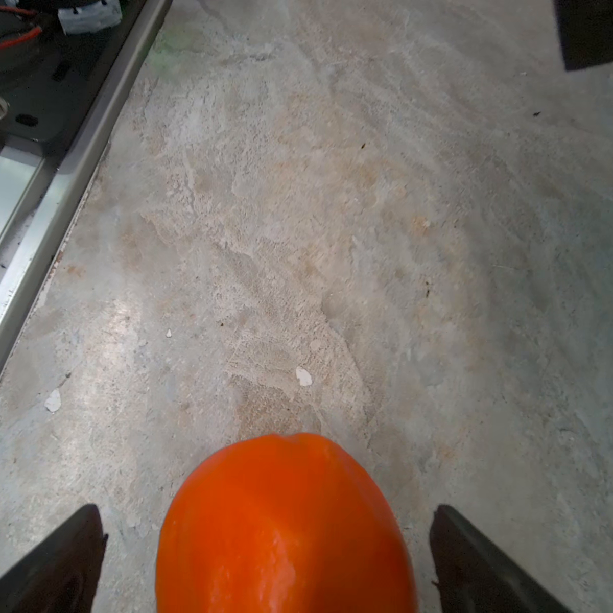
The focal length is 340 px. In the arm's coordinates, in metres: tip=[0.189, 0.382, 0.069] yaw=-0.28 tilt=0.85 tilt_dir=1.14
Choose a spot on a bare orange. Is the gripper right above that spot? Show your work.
Bare orange: pixel (283, 542)
Spot straight below the gripper: (262, 521)
Offset right in the picture ~ 0.002 m
Offset up in the picture ~ -0.002 m
Picture right, in the arm's axes = (cos(yaw), sin(yaw)) = (cos(-0.28), sin(-0.28)) = (0.961, -0.276)
Picture up, in the arm's axes = (-sin(yaw), cos(yaw)) = (0.276, 0.961)
Move = offset right * picture right + offset up * picture up = 0.002 * (0.961, -0.276) + (-0.002) * (0.276, 0.961) = (0.001, -0.002) m
New position = tip + move = (0.189, 0.382) + (0.001, -0.002) = (0.190, 0.380) m
Length of the move = sqrt(0.001**2 + (-0.002)**2) = 0.002 m
Lined up (within 0.02 m)? 0.002 < 0.02, so yes
